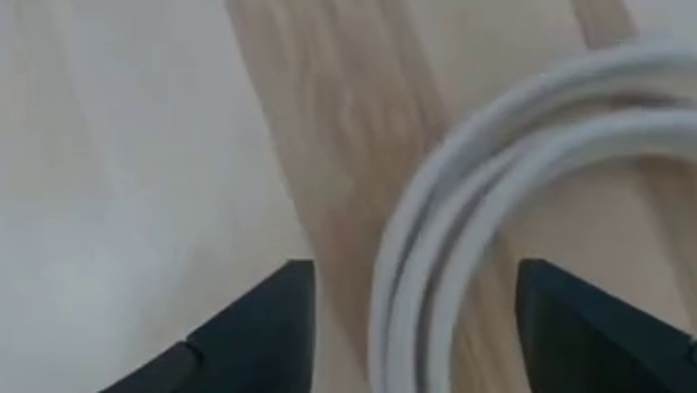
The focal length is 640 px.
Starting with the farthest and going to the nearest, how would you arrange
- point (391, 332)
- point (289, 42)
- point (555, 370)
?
point (289, 42)
point (391, 332)
point (555, 370)

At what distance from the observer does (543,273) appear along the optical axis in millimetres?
99

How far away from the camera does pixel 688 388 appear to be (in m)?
0.063

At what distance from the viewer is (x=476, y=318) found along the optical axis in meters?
0.177

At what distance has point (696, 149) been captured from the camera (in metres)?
0.163

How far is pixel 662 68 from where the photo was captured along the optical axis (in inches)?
6.54

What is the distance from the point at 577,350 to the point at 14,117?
0.157 m

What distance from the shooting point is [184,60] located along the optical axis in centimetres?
17.7

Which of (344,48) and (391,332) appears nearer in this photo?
(391,332)

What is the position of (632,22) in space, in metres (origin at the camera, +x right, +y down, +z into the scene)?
(0.083, -0.051, 0.183)

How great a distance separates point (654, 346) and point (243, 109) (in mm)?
129

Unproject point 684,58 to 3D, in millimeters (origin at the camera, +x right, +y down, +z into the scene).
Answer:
(88, -36, 165)

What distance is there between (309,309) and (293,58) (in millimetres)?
100

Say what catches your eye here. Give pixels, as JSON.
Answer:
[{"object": "coiled white cable", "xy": [654, 234]}]

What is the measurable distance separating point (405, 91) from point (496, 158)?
0.108 feet

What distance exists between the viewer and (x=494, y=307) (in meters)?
0.177

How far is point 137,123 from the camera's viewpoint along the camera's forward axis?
0.577ft

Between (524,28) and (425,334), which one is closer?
(425,334)
